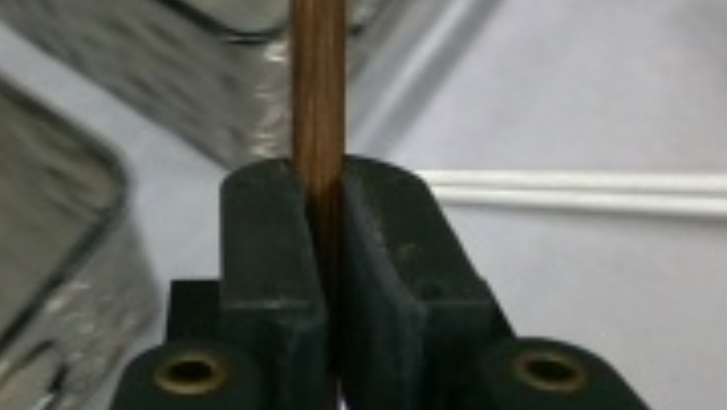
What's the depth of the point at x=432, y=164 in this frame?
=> 10.1 inches
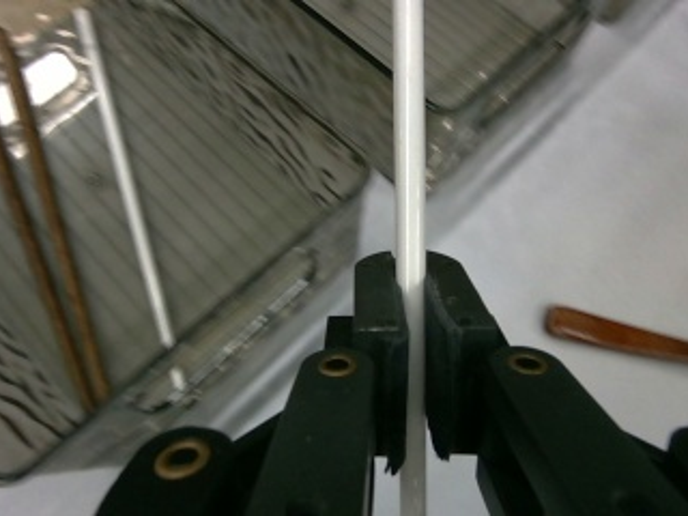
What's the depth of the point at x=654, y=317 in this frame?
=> 9.0 inches
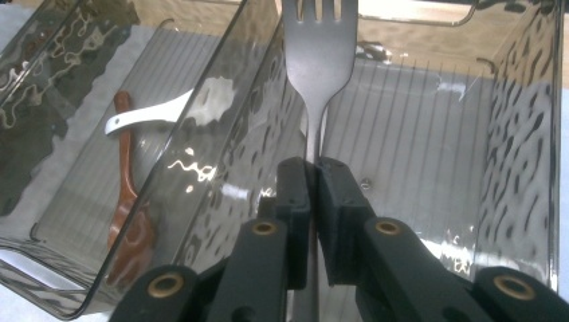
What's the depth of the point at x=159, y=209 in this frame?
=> 6.8 inches
